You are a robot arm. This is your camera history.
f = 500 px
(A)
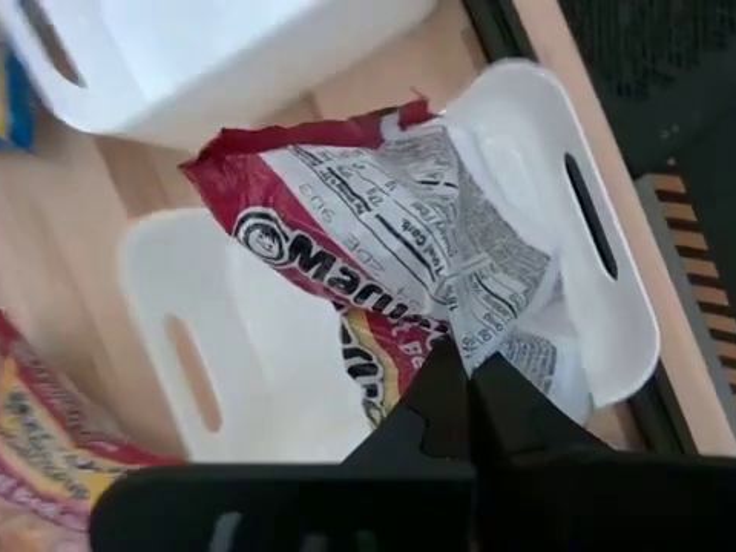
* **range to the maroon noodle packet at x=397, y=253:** 3.8 in
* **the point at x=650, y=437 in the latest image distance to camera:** 9.2 in
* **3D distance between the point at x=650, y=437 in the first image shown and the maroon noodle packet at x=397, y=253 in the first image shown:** 8.3 in
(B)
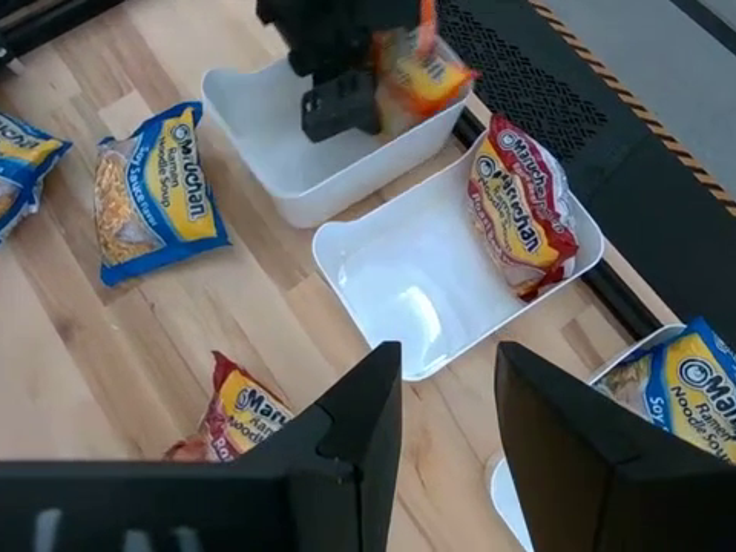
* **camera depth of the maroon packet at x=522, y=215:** 14.2 in
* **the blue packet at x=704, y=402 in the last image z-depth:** 12.1 in
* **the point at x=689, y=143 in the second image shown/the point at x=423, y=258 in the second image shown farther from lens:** the point at x=689, y=143 in the second image shown
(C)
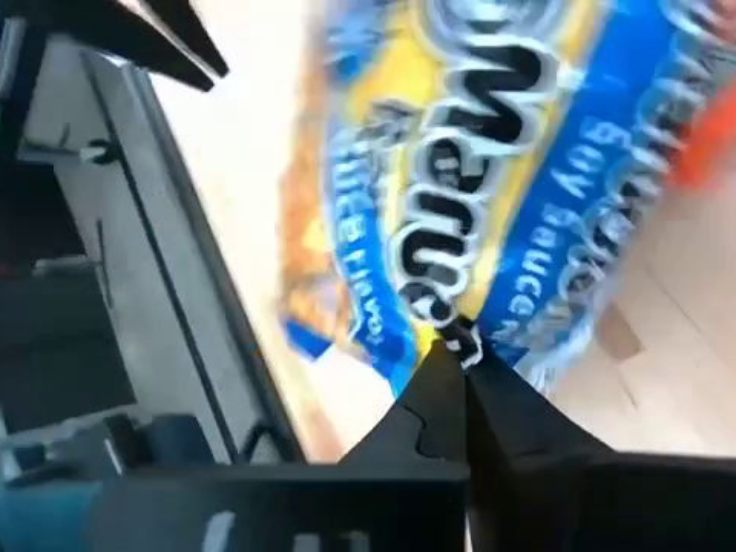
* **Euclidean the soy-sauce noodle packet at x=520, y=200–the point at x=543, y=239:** 0.4 in
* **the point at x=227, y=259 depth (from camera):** 9.5 in
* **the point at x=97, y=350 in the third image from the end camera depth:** 11.8 in
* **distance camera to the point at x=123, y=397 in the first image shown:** 11.7 in
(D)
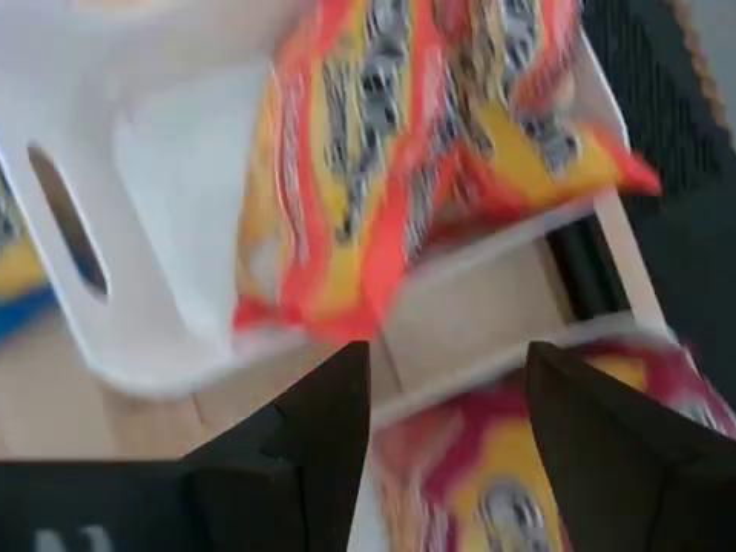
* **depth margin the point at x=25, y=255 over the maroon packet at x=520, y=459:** 1.6 in
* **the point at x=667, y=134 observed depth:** 21.4 in
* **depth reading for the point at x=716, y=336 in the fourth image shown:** 21.8 in
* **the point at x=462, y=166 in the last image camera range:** 6.8 in
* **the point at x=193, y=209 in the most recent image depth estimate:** 9.5 in
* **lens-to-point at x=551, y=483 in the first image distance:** 2.0 in
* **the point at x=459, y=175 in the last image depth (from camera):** 6.8 in
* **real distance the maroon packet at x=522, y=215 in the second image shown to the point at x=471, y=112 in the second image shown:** 6.4 in
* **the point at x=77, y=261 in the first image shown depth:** 11.9 in
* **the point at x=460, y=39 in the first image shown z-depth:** 10.4 in
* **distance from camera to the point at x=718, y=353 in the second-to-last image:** 4.0 in
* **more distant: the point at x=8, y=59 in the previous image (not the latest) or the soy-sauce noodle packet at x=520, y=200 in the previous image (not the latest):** the point at x=8, y=59 in the previous image (not the latest)
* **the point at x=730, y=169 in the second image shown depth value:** 50.9 in
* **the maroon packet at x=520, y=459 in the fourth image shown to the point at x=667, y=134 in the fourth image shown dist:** 21.3 in
